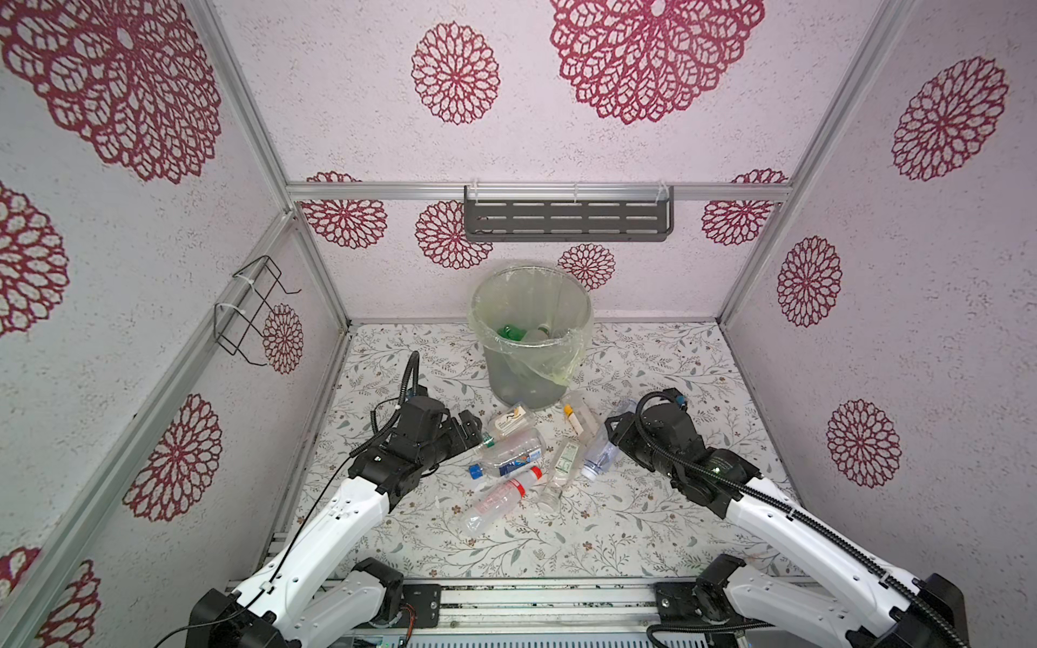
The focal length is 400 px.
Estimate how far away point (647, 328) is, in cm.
122.4
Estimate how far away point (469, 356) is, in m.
1.150
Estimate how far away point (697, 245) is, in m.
1.087
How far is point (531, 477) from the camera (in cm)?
89.6
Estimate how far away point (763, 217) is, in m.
1.025
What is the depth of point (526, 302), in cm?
100.8
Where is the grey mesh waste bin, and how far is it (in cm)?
(531, 322), 105.6 cm
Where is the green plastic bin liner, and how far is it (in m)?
(540, 319), 1.054 m
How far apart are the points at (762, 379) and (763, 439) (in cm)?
20.5
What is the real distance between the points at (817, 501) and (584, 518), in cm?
52.8
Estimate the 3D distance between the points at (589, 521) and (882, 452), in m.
0.565
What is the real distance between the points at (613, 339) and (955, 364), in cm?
69.7
